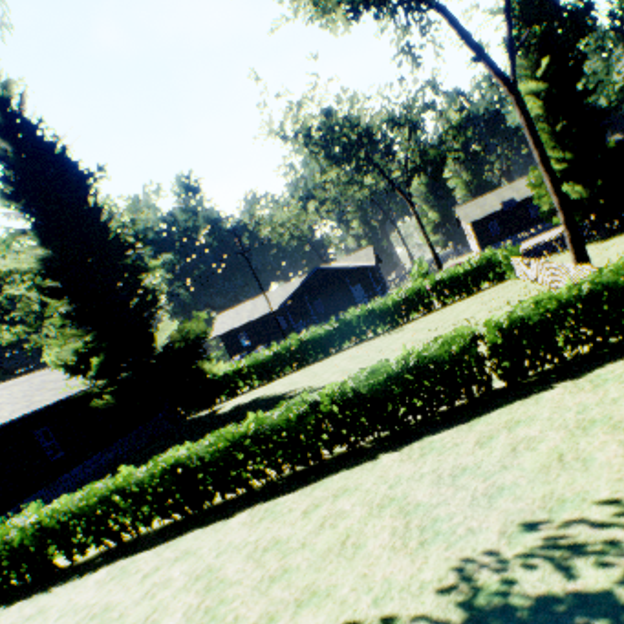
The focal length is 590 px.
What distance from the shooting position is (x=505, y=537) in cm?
746

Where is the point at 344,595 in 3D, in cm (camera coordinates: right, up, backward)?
(45, -411, -801)

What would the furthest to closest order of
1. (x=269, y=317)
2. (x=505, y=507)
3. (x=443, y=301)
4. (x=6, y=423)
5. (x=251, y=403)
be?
(x=269, y=317) → (x=443, y=301) → (x=251, y=403) → (x=6, y=423) → (x=505, y=507)

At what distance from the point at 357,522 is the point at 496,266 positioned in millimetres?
30622

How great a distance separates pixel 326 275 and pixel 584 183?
33.3 metres

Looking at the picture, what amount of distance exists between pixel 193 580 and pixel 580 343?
1030 centimetres

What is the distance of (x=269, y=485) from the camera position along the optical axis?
15593mm

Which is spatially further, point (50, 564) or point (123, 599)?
point (50, 564)

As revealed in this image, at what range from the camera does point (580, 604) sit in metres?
5.45

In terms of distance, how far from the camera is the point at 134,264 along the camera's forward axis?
34771 millimetres

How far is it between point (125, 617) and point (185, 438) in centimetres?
2148

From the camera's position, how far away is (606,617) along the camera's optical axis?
5093 mm

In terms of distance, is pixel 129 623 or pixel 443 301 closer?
pixel 129 623

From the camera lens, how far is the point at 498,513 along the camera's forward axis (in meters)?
8.21

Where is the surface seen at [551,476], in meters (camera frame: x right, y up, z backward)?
(3.78, -2.58, -8.55)

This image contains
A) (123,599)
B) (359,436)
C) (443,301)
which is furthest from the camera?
(443,301)

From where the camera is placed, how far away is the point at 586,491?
25.0ft

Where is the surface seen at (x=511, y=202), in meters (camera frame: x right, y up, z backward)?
(23.10, 12.50, -67.65)

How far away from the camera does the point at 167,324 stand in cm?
3832

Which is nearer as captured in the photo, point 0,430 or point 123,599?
point 123,599

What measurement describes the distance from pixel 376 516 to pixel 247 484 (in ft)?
19.9

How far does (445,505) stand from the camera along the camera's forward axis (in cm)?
933

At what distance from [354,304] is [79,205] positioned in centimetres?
4065
